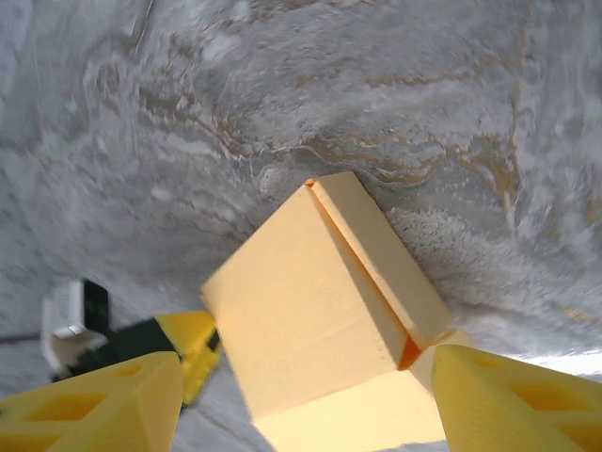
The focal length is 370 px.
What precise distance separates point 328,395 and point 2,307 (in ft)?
2.222

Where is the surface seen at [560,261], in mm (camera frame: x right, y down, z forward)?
(119, 16, 167)

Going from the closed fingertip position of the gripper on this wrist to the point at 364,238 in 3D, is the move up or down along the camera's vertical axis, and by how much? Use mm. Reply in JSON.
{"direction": "up", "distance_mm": 29}

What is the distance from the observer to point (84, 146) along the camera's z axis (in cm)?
43.0

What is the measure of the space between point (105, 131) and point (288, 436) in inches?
13.63

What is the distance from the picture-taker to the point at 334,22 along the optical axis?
0.202 m

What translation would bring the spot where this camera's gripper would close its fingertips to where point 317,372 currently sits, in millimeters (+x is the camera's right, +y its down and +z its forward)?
(7, 45, 108)

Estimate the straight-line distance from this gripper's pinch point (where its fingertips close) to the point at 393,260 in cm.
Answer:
11.5

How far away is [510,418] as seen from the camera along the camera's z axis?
0.199 ft

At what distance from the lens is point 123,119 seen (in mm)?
361

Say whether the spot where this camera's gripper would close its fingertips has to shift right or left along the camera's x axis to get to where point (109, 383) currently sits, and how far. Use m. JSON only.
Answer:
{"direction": "left", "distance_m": 0.040}

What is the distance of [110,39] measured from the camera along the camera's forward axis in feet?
1.105

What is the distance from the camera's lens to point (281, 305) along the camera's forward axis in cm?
21.8

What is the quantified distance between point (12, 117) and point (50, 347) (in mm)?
465

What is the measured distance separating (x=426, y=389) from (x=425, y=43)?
0.161m

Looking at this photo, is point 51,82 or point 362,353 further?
point 51,82

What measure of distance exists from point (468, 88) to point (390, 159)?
5.2 cm

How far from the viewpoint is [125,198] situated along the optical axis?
402 millimetres

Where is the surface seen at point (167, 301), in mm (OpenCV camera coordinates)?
(-150, 84, 408)

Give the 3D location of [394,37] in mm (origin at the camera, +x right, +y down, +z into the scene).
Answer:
(47, -96, 185)

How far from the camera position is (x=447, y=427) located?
0.282ft

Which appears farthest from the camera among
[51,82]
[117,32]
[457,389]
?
[51,82]

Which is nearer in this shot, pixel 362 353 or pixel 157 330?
pixel 362 353

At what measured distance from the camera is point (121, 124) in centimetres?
36.6

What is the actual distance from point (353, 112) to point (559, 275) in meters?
0.133

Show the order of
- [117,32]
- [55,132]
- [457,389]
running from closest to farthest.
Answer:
1. [457,389]
2. [117,32]
3. [55,132]
